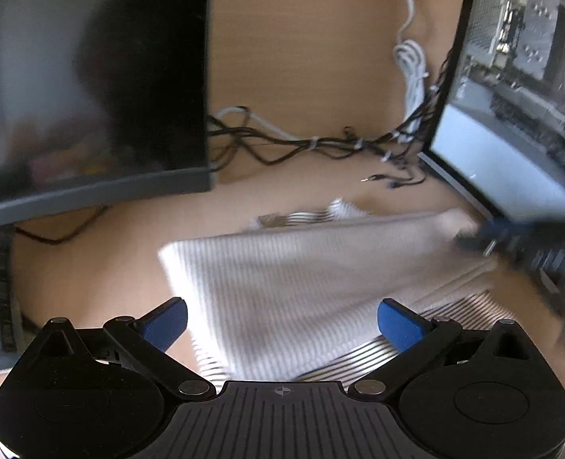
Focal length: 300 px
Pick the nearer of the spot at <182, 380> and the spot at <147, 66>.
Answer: I'd say the spot at <182, 380>.
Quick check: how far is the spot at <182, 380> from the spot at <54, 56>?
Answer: Around 17.7 cm, point to point.
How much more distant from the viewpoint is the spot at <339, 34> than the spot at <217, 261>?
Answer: Estimated 12.5 cm.
